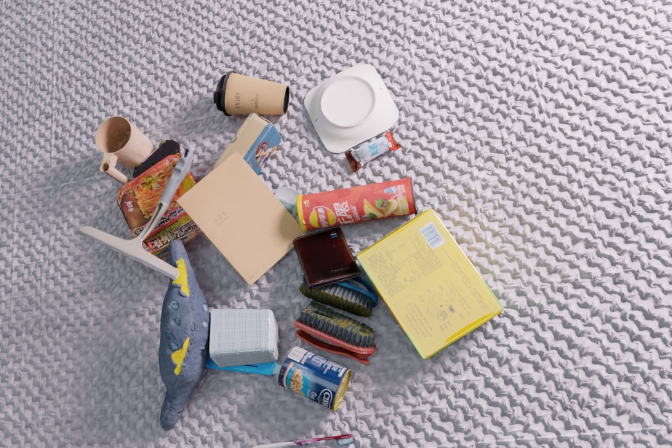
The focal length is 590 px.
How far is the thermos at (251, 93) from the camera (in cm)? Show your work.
Edge pixels: (214, 92), (287, 109)
Physical size across the line of sight ≈ 15.4 cm
Apparent size = √((287 - 214)² + (109 - 92)²) = 75 px
Depth = focal length · physical size / apparent size = 590 · 15.4 / 75 = 121.1 cm
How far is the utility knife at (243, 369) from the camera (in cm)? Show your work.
Edge pixels: (206, 363), (279, 369)
Physical size across the line of sight ≈ 13.7 cm
Apparent size = √((279 - 206)² + (369 - 363)²) = 73 px
Depth = focal length · physical size / apparent size = 590 · 13.7 / 73 = 110.7 cm
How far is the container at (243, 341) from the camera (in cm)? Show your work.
Edge pixels: (209, 337), (278, 337)
Physical size across the line of sight ≈ 12.4 cm
Apparent size = 278 - 209 = 69 px
Depth = focal length · physical size / apparent size = 590 · 12.4 / 69 = 106.0 cm
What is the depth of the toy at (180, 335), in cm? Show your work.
Edge pixels: (178, 240), (166, 430)
Physical size across the line of sight ≈ 34.6 cm
Apparent size = √((178 - 166)² + (430 - 240)²) = 190 px
Depth = focal length · physical size / apparent size = 590 · 34.6 / 190 = 107.4 cm
